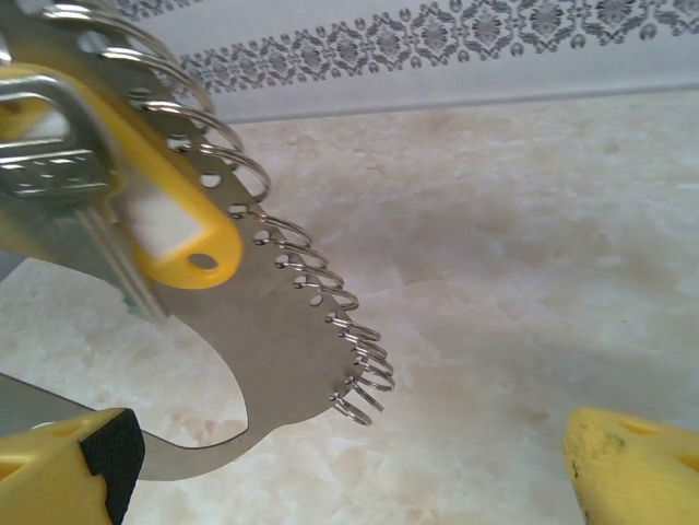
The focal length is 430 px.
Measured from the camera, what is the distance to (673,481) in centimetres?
6.3

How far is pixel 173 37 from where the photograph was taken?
2.193 feet

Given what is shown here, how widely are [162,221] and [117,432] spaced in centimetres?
4.9

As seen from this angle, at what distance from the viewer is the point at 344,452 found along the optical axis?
0.278 m

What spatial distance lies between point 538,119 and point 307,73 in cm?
33.2

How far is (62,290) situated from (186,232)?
1.762 feet

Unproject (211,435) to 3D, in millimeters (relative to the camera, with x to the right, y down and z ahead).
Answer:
(-104, 126, 320)

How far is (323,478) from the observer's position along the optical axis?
0.890ft

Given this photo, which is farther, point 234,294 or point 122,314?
point 122,314

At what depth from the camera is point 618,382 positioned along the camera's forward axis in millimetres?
251

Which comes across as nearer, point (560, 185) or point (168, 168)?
point (168, 168)

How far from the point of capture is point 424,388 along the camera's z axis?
0.290 m

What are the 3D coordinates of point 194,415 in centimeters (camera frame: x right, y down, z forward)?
(-12.3, 11.7, 33.9)

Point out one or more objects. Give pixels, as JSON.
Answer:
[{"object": "keyring", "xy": [274, 340]}]

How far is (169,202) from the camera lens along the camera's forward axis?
0.344ft

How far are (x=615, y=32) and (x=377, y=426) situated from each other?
1.415 ft

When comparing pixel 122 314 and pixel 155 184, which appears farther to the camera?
pixel 122 314

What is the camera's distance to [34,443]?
0.074 meters
